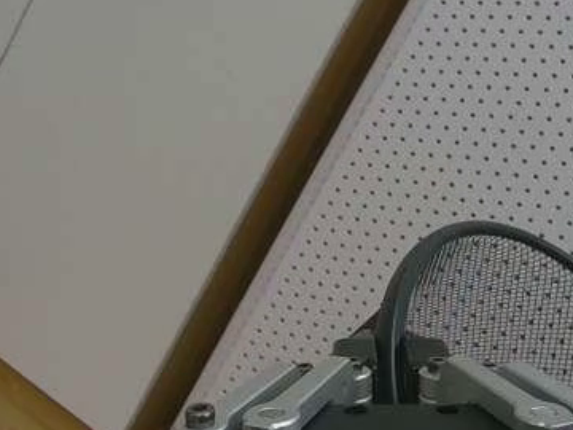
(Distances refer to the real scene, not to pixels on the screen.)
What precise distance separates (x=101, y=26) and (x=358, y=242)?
16.71 inches

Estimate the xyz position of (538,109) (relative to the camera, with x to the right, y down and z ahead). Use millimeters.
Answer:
(263, -110, 628)

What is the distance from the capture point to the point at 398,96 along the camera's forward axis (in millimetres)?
684

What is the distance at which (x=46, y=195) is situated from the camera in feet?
2.719

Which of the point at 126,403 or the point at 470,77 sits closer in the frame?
the point at 470,77

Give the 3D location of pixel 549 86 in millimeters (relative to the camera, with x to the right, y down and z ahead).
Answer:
(275, -134, 626)

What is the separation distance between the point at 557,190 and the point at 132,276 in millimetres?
501

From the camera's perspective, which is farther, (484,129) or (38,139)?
(38,139)

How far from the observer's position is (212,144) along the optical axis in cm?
75.0

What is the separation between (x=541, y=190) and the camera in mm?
620

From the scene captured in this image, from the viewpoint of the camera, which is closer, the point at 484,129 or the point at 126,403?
the point at 484,129

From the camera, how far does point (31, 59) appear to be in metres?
0.841

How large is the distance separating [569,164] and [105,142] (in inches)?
21.40

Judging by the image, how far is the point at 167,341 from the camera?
2.523ft

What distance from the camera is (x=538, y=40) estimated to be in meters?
0.633

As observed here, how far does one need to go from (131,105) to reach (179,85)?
69 mm

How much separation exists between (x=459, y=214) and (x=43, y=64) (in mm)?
559

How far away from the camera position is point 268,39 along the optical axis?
72.5cm

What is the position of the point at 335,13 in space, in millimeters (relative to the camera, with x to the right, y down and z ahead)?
(55, -226, 698)

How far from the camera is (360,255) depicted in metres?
0.681

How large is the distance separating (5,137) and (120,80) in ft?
0.597
